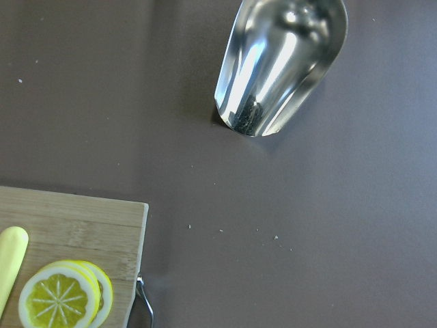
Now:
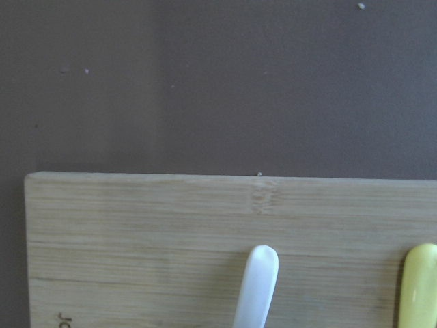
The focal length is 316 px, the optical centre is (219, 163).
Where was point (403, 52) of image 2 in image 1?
[42, 111]
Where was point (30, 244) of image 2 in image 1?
out of view
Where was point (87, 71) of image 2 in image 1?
out of view
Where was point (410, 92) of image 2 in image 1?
[43, 135]
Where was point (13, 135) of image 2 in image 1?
out of view
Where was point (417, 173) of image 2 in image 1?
[40, 186]
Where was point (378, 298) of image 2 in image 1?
out of view
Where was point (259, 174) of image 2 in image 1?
out of view
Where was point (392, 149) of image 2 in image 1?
[27, 170]
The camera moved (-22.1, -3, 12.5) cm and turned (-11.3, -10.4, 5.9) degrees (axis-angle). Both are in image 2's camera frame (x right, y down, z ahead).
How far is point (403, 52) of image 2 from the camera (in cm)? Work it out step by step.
Match in image 1: (42, 111)
Lens distortion: small
Corrected for the turn = (42, 111) rotated by (11.3, 10.4, -5.9) degrees = (98, 67)
Disparity in x = 98 − 403 = -305 px
Pixels from centre = 98 − 219 = -121 px
Depth = (focal length × move right − pixels from centre × move ahead) ÷ disparity = (316 × (-22.1) − (-121) × 12.5) ÷ (-305) = (-6983.6 − (-1512.5)) ÷ (-305) = -5471.1 ÷ (-305) = 17.9 cm
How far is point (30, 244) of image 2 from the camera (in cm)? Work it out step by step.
Match in image 1: out of view, so can't triangulate
Estimated depth ≈ 19.2 cm
